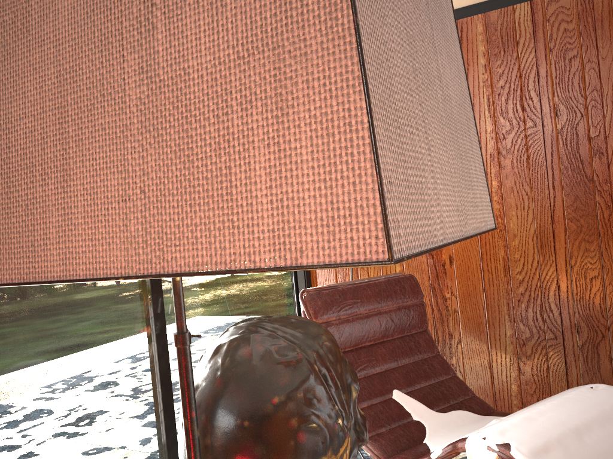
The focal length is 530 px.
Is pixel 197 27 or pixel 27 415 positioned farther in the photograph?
pixel 27 415

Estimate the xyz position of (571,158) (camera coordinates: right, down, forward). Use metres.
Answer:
(1.09, -0.29, 2.19)

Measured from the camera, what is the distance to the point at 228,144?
275mm

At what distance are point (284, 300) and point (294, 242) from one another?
2.41 meters

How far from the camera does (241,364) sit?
37cm

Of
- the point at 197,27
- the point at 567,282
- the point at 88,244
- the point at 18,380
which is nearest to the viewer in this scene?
the point at 197,27

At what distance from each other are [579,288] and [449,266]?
1.75 feet

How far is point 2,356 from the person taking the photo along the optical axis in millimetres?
1318

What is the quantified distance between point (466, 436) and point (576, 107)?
145 centimetres

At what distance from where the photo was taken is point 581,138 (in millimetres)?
2169

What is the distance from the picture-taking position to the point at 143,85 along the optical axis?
0.30 m

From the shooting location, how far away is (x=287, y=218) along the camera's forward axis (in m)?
0.26

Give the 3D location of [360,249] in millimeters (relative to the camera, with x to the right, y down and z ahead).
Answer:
(24, 9, 239)

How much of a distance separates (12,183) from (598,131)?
89.8 inches

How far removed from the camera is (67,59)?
0.34 m

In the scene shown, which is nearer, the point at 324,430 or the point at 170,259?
the point at 170,259

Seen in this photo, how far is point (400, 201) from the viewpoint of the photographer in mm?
258

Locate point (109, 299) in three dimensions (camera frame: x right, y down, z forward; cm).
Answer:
(-60, 21, 162)

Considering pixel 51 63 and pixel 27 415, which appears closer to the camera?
pixel 51 63

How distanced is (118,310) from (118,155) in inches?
57.2

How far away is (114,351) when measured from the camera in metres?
1.62

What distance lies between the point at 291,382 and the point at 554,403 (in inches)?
54.5

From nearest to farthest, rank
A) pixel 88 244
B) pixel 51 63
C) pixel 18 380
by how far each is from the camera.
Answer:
pixel 88 244
pixel 51 63
pixel 18 380
